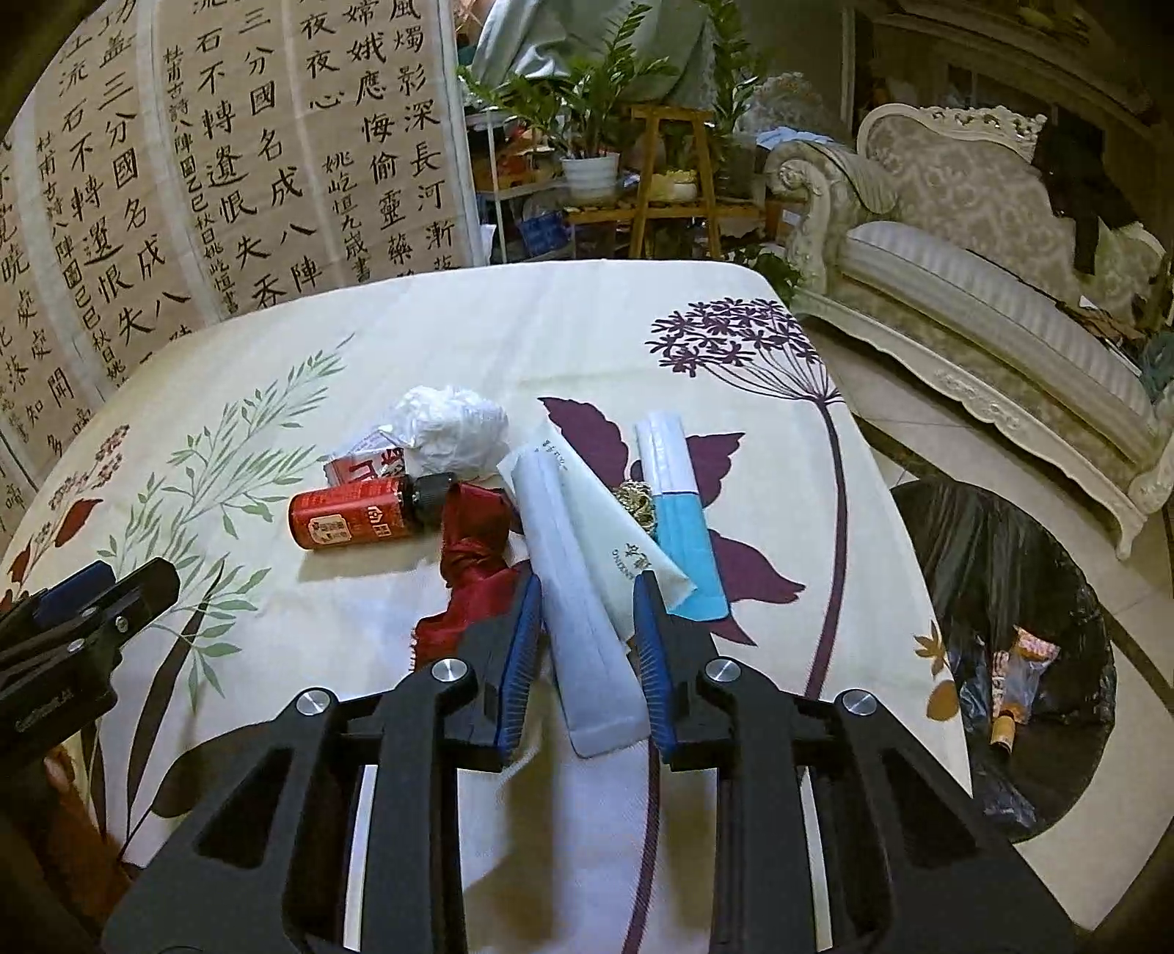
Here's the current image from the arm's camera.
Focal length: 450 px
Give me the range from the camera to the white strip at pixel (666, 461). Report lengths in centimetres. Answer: It's 17.7 cm away.
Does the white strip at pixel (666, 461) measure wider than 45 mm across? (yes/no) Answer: no
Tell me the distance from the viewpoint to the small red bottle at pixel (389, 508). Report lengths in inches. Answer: About 6.1 in.
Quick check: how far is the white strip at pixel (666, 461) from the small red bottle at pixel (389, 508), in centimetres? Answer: I'd say 10.8 cm.
